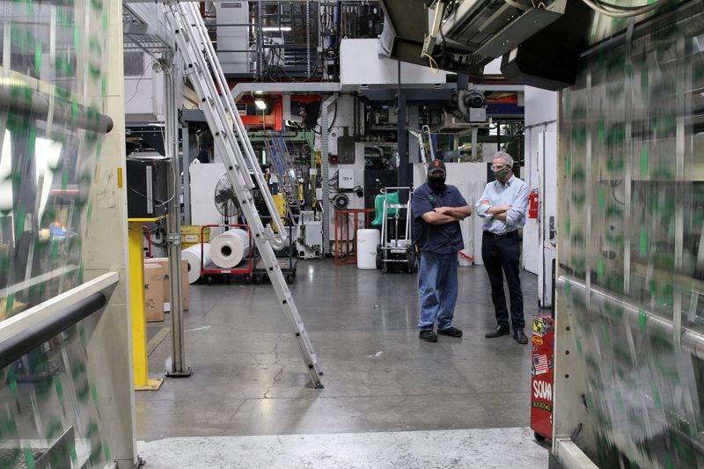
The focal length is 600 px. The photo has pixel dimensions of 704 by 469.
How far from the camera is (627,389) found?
2.05m

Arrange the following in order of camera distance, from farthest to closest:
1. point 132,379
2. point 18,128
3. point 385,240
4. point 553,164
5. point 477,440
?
1. point 385,240
2. point 553,164
3. point 477,440
4. point 132,379
5. point 18,128

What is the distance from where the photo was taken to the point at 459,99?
10164 millimetres

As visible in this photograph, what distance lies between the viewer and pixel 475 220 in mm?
10188

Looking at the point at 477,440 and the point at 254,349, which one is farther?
the point at 254,349

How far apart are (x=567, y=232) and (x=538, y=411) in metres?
1.10

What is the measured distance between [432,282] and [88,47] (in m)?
3.74

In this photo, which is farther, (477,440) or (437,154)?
(437,154)

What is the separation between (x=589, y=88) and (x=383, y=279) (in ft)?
22.2

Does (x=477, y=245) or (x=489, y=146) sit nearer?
(x=477, y=245)

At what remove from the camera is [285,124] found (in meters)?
13.1

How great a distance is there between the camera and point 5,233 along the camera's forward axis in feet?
5.22

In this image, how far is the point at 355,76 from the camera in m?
10.2

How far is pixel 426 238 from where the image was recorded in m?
5.38

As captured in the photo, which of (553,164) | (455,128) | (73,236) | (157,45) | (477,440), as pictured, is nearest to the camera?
(73,236)

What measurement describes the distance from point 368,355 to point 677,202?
12.0 feet

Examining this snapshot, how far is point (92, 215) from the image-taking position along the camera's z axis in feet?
7.91

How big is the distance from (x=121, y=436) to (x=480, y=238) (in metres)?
8.39

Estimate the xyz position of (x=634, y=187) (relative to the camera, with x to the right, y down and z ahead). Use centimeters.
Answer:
(93, -15, 196)

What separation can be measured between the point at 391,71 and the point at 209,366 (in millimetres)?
6871

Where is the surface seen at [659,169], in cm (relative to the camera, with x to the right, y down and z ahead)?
(93, -20, 180)

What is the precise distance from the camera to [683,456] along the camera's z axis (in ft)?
5.70

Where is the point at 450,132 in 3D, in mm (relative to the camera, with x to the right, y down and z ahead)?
(2068, -2151, 12570)
